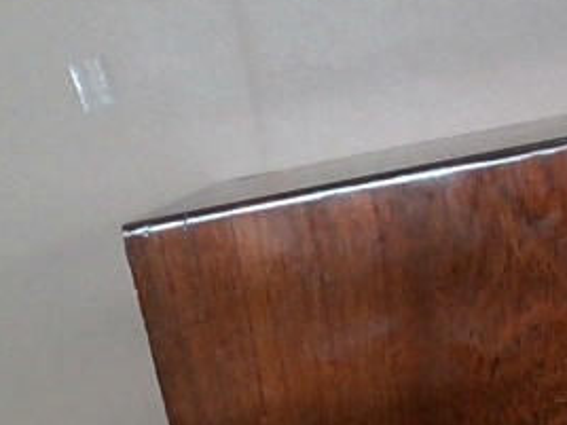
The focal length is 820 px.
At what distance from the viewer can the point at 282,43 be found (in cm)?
51.0

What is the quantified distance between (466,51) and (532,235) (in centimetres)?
22.5

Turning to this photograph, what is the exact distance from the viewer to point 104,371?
543mm

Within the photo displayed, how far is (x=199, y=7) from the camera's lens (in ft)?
1.68

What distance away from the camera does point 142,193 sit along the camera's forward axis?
0.53m

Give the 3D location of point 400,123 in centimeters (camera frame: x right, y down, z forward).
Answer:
(7.4, -5.5, 50.9)

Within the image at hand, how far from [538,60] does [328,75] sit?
12.9cm

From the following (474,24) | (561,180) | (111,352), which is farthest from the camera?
(111,352)

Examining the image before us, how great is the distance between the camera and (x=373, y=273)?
1.018 ft

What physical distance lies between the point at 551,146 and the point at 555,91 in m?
0.21

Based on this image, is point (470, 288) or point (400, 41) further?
point (400, 41)

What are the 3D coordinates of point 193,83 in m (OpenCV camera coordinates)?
(-0.053, -0.078, 0.518)

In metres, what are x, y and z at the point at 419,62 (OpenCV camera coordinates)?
(0.084, -0.092, 0.504)

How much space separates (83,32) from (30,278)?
0.16 meters

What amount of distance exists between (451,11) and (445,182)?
0.23 m

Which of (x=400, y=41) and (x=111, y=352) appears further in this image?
(x=111, y=352)

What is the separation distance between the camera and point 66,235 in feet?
1.76

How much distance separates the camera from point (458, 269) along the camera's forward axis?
30.7 cm

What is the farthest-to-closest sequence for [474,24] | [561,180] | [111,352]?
[111,352], [474,24], [561,180]

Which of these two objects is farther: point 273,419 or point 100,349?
point 100,349

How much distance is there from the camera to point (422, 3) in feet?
1.64

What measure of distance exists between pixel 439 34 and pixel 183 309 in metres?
0.27

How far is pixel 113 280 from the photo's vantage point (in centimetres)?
53.6
